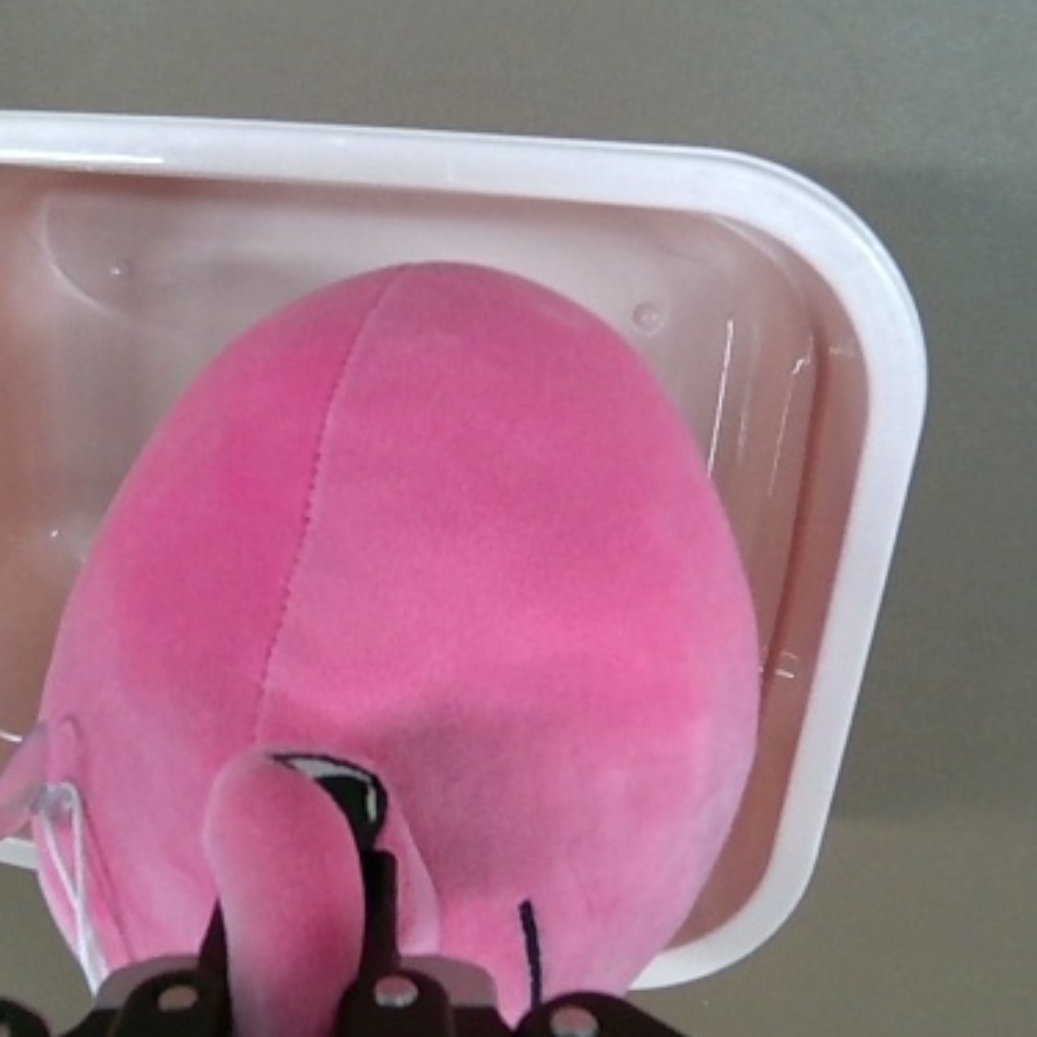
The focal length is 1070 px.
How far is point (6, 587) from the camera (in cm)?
44.6
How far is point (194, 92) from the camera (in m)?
0.390
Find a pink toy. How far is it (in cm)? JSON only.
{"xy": [416, 548], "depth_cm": 17.4}
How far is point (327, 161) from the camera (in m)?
0.249
